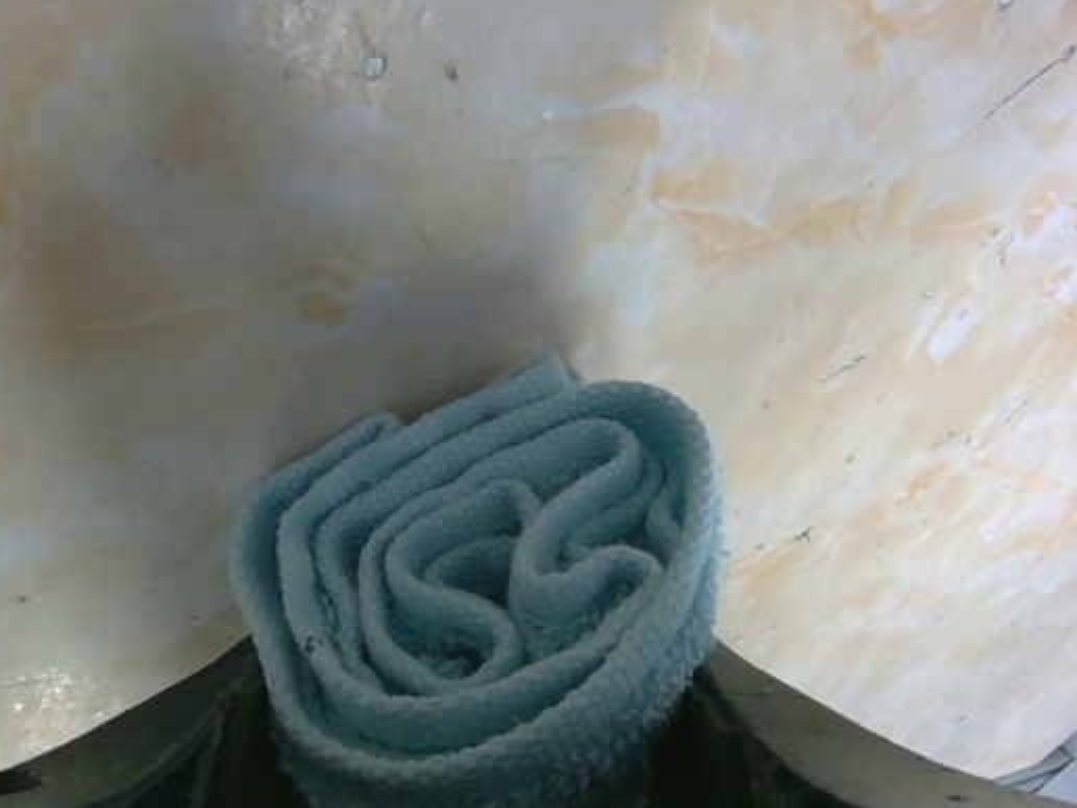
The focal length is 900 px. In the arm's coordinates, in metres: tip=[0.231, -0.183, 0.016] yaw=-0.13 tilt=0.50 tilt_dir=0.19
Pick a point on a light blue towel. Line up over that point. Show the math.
Light blue towel: pixel (474, 556)
Going straight down, the gripper lands at: (474, 609)
Error right in the image: about -0.007 m
Error up in the image: about 0.027 m
Image right, in the arm's axes = (cos(yaw), sin(yaw)) = (cos(-0.13), sin(-0.13)) = (0.992, -0.130)
Image up, in the arm's axes = (-sin(yaw), cos(yaw)) = (0.130, 0.992)
Move = error right * image right + error up * image up = -0.007 * (0.992, -0.130) + 0.027 * (0.130, 0.992) = (-0.003, 0.028) m
Goal = tip + move = (0.231, -0.183) + (-0.003, 0.028) = (0.228, -0.155) m
Length of the move = sqrt((-0.003)^2 + 0.028^2) = 0.028 m
Lined up already (within 0.02 m)? 0.028 >= 0.02, so no
